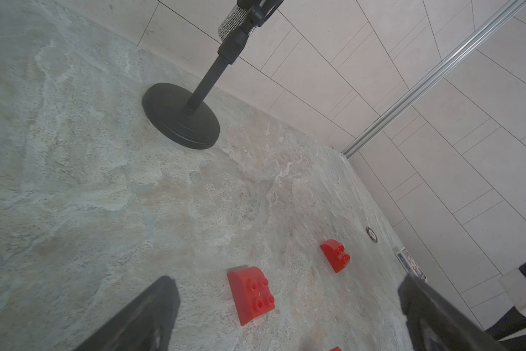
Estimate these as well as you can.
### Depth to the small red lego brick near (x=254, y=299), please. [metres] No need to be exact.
0.22

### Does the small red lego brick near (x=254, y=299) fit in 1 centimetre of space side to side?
No.

